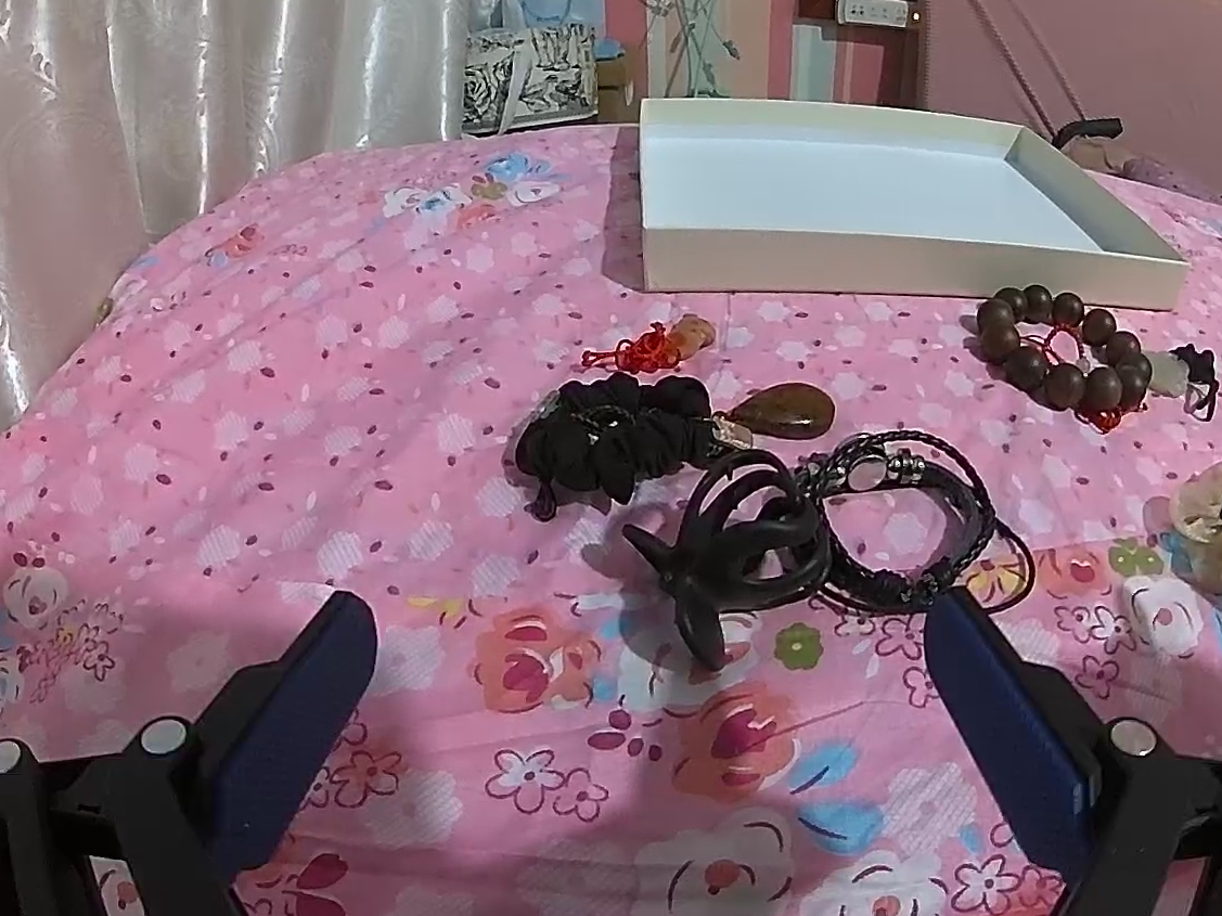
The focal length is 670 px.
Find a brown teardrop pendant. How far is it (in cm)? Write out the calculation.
Position in the image: (783, 411)
Edge pixels: (735, 406), (835, 414)
Size in pixels = sqrt((835 - 735)**2 + (414 - 406)**2) = 100 px
Real size ~ 3.8 cm
Depth = focal length * real size / size in pixels = 670 * 3.8 / 100 = 25.5 cm
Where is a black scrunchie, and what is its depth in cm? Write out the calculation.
Position in the image: (615, 430)
Edge pixels: (523, 474), (709, 394)
Size in pixels = sqrt((709 - 523)**2 + (474 - 394)**2) = 202 px
Real size ~ 7.0 cm
Depth = focal length * real size / size in pixels = 670 * 7.0 / 202 = 23.2 cm
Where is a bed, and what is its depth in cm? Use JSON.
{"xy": [322, 371], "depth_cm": 26.7}
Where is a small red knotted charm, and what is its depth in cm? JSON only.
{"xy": [658, 346], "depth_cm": 27.4}
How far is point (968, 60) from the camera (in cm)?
104.5
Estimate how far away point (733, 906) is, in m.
0.121
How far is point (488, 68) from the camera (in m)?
0.820
